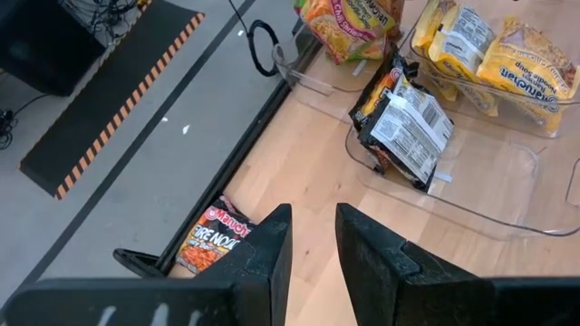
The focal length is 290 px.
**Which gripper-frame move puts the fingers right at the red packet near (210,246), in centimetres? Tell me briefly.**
Approximately 12.9 centimeters left, 19.8 centimeters down and 26.0 centimeters forward.

